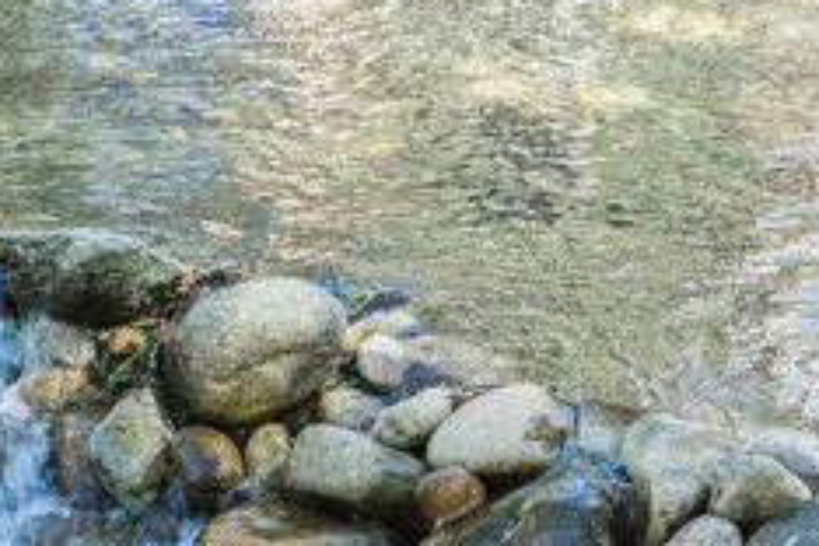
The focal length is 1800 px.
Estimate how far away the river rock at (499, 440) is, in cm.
466.0
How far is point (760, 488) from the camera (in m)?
4.24
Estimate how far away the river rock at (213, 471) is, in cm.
500.8
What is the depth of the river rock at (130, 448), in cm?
512.1
